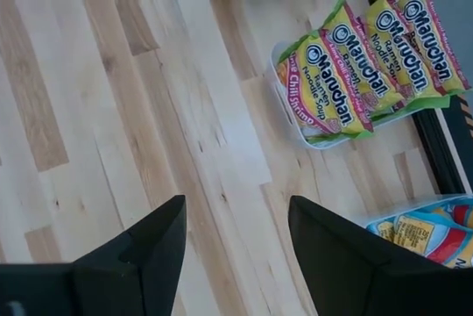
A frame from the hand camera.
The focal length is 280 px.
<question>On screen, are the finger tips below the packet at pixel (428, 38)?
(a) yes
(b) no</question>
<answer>a</answer>
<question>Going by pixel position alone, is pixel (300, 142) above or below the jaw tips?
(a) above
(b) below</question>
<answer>a</answer>
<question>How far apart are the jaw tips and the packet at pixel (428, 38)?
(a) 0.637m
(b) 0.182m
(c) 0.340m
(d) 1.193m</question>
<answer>c</answer>
